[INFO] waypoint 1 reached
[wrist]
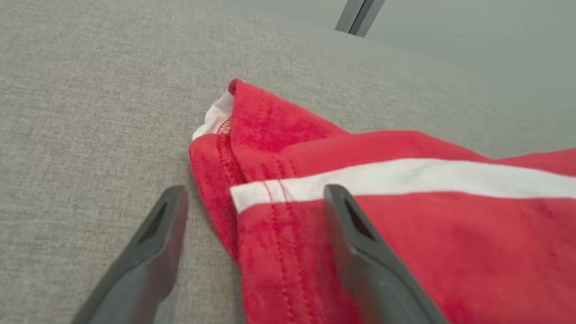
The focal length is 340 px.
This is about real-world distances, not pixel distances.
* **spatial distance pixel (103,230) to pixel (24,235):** 23 mm
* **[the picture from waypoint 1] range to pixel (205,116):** 156 mm
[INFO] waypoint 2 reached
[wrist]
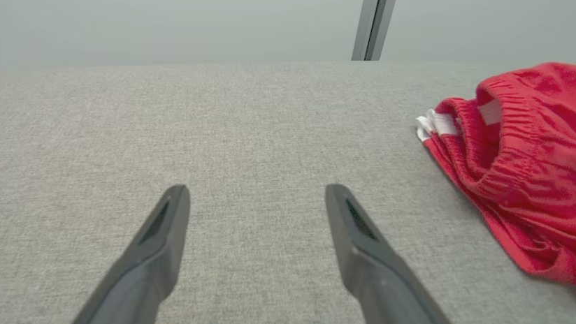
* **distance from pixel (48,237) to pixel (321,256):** 143 mm
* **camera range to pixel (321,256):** 178 mm
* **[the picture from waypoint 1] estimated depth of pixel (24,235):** 102 mm
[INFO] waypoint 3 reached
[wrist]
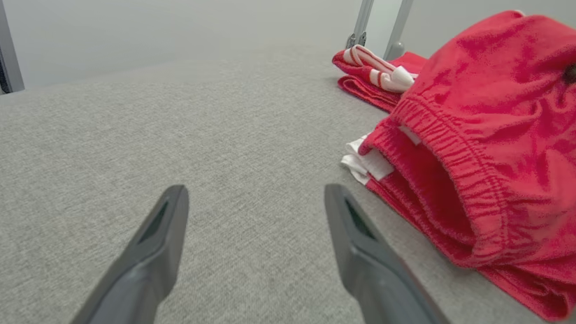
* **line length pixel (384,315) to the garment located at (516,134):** 156 mm
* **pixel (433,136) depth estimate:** 181 mm
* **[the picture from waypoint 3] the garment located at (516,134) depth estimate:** 183 mm
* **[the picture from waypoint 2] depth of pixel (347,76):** 356 mm
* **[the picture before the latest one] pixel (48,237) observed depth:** 173 mm
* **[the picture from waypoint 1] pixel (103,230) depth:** 112 mm
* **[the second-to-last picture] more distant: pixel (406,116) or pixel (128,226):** pixel (406,116)
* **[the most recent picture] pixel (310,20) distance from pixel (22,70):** 664 mm
